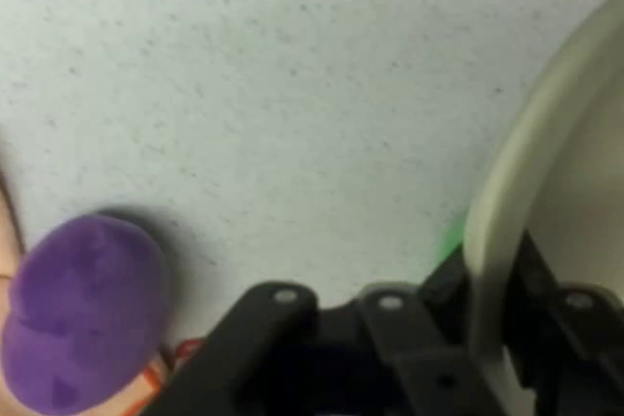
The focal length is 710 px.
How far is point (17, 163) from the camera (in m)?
0.321
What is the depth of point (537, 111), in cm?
13.5
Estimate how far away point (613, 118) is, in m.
0.174
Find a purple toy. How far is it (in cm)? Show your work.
Location: (84, 313)
Opposite edges: (9, 304), (164, 331)
Apparent size = √((164 − 9)² + (331 − 304)²) = 157 px
True size ≈ 6.8 cm
Depth = focal length × true size / apparent size = 710 × 6.8 / 157 = 30.8 cm
